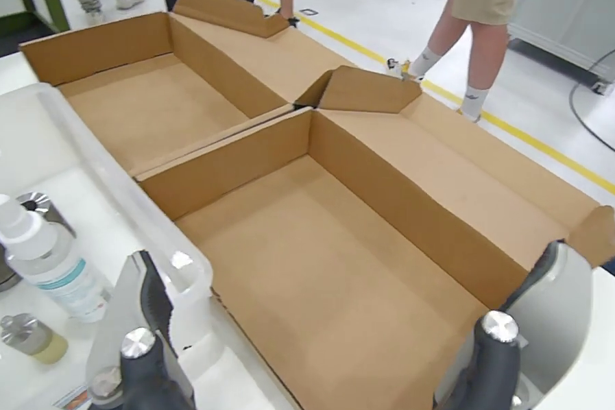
The estimated width of the small metal cylinder is 2.6 cm.
The distance between the lens and the small metal cylinder is 23.4 cm.
Based on the photo, the length of the small metal cylinder is estimated at 5.5 cm.
Measured point to point, the small metal cylinder near x=32, y=339 and the small white bottle near x=55, y=266 are 6.6 cm apart.
The small white bottle has a depth from the camera of 21.9 cm.
